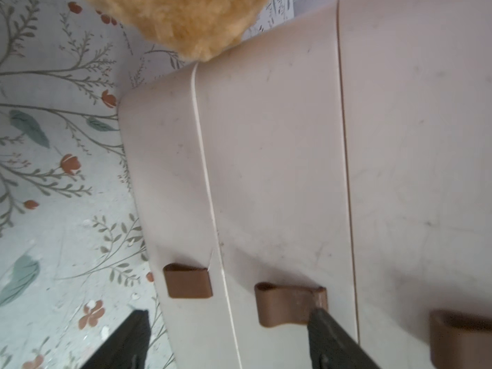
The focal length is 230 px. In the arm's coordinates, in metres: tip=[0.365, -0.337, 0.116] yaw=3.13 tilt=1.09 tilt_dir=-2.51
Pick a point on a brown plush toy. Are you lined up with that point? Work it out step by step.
Brown plush toy: at (195, 16)
Spot straight below the gripper: (96, 278)
Gap right in the picture ≈ -0.019 m (measured in the arm's xy plane; from this camera angle, the point appears right of the landing spot)
Gap up in the picture ≈ 0.113 m
Picture right, in the arm's axes = (cos(yaw), sin(yaw)) = (cos(3.13), sin(3.13)) = (-1.000, 0.012)
Picture up, in the arm's axes = (-sin(yaw), cos(yaw)) = (-0.012, -1.000)
Move = gap right · picture right + gap up · picture up = -0.019 · (-1.000, 0.012) + 0.113 · (-0.012, -1.000) = (0.018, -0.113) m
New position = tip + move = (0.365, -0.337) + (0.018, -0.113) = (0.383, -0.450) m
Length of the move = √(0.018² + (-0.113)²) = 0.114 m
Lined up (within 0.02 m)? 0.114 ≥ 0.02, so no
